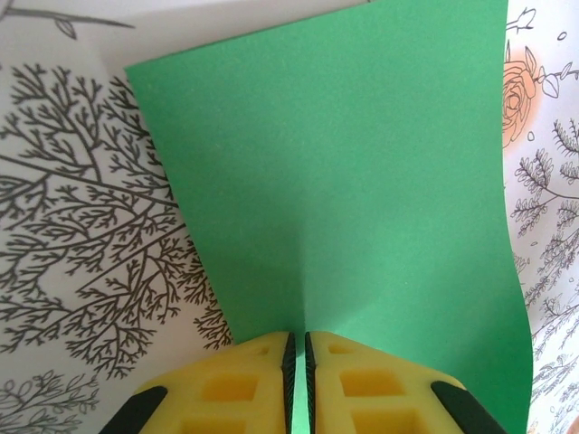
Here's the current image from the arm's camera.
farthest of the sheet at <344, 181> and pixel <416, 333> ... pixel <416, 333>
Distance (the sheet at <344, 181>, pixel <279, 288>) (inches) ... 1.2
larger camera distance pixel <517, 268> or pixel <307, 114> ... pixel <517, 268>
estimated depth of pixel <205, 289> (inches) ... 3.0
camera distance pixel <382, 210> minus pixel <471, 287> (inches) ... -1.4
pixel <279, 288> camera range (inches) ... 3.3
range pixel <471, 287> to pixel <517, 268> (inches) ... 1.3
